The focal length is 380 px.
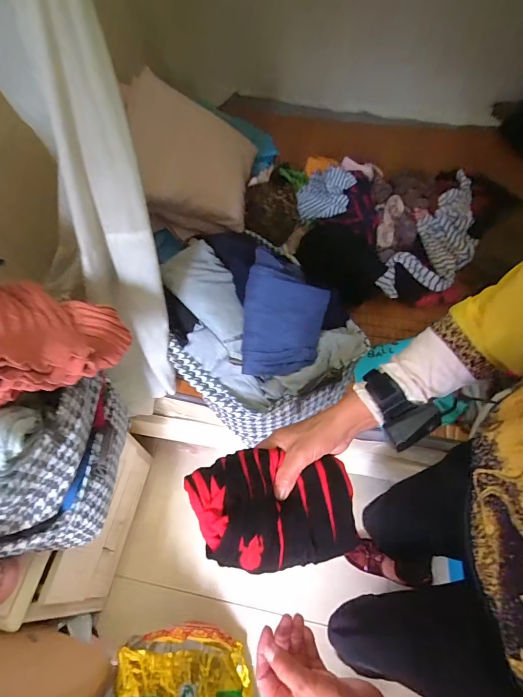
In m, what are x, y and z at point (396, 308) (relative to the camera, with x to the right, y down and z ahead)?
(0.378, -0.112, 1.063)

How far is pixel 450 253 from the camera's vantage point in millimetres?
1152

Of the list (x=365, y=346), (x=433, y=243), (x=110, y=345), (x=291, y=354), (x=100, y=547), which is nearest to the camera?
(x=110, y=345)

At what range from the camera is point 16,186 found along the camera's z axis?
774 millimetres

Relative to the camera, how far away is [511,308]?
0.37 metres

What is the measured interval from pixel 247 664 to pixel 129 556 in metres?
0.45

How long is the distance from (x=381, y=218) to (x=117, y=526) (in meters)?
1.17

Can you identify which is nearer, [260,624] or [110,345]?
[110,345]

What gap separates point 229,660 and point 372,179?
1.43 metres

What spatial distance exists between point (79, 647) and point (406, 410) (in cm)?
90.7

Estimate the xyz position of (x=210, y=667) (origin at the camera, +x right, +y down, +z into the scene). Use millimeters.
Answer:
(-130, 812, 970)

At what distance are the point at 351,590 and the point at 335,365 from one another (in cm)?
77.6

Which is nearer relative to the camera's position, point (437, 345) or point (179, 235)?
point (437, 345)

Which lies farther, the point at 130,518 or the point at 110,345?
the point at 130,518

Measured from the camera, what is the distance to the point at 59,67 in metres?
0.42

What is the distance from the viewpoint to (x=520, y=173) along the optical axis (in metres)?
1.26

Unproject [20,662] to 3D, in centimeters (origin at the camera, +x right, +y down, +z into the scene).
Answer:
(-43.9, 57.1, 69.3)

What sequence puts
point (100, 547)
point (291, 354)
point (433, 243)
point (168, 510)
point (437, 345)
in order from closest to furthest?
point (437, 345), point (291, 354), point (100, 547), point (433, 243), point (168, 510)

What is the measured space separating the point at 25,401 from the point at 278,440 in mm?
338

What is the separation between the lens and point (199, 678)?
3.063 feet

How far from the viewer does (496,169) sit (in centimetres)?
129.0

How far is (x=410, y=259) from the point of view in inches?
40.59

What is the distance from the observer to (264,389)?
0.71 metres
